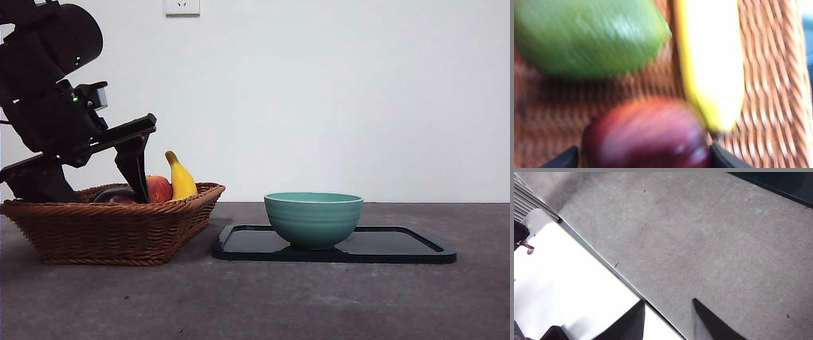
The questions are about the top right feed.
Input: Measure the sideways offset of the banana @ x=707, y=45 from the jaws. Answer in inches.
Output: right 1.5 inches
Input: How far is the green fruit @ x=585, y=28 laterally from where the fingertips are (inches)?
Output: left 1.1 inches
Input: Is the plum @ x=647, y=162 at a distance of less than 0.51 inches from the tips of the gripper fingers?
Output: no
Input: What's the along-axis gap between the gripper tips and the green fruit @ x=585, y=28 (inches)?
Output: ~0.4 inches
Input: Along the approach direction, how far must the gripper still advance to reach the banana @ x=707, y=45 (inches)?
Output: ~1.7 inches
